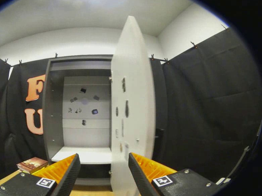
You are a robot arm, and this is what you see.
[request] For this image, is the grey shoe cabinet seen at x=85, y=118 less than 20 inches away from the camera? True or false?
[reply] false
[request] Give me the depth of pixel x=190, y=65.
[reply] 38.8 inches
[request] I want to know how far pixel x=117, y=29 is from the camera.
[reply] 64.2 inches
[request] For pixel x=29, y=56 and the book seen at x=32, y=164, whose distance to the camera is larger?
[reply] pixel x=29, y=56
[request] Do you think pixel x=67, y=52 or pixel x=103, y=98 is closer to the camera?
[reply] pixel x=103, y=98
